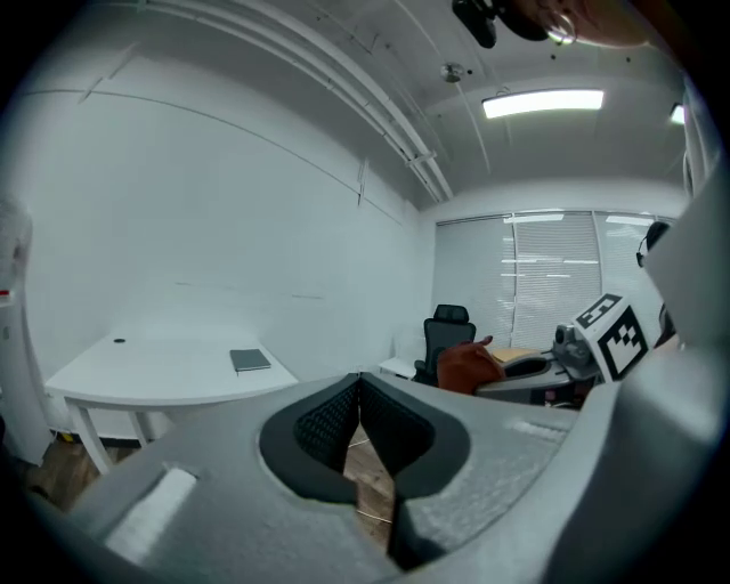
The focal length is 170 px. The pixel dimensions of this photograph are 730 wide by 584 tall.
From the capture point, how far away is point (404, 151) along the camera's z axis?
1.576 m

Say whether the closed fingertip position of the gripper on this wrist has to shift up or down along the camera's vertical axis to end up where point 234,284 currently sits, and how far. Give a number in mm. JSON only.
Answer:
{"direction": "up", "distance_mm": 88}

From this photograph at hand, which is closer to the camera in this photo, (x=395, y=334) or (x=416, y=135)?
(x=416, y=135)

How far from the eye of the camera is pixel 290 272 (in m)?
1.188

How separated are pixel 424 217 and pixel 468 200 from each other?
732mm

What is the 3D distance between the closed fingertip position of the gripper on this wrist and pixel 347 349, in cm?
160.4

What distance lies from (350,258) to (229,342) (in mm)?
1193

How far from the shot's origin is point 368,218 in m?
1.805

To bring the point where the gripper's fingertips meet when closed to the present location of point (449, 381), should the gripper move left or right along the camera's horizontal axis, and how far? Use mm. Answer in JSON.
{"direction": "right", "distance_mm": 92}

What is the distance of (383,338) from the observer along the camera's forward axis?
2050 millimetres

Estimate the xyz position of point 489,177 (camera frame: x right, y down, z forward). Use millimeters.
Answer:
(1875, -1696, 1968)

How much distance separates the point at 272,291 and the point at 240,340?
382 millimetres

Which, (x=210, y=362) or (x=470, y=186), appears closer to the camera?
(x=210, y=362)

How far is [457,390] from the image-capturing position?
0.552 feet

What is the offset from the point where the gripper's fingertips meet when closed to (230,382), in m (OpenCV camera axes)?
(-0.472, 0.268, 0.357)

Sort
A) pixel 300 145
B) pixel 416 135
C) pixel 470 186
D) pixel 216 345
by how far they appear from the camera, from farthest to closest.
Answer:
pixel 470 186 → pixel 416 135 → pixel 300 145 → pixel 216 345

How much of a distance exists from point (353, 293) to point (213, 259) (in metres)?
1.159

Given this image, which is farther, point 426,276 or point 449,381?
point 426,276

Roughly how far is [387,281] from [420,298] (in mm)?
751

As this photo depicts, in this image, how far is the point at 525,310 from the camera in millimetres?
1629

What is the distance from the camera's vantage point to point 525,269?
1.668m

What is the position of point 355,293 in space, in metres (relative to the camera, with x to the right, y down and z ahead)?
(-0.092, 0.034, 1.680)

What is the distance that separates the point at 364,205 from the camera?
1.741 m

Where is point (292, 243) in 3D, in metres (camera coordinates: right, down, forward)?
(-0.531, -0.345, 1.191)

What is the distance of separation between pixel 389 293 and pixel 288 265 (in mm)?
1293

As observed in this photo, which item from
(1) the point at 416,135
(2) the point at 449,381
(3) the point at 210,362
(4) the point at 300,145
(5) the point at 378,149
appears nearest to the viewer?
(2) the point at 449,381

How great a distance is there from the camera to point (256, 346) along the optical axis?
89.2cm
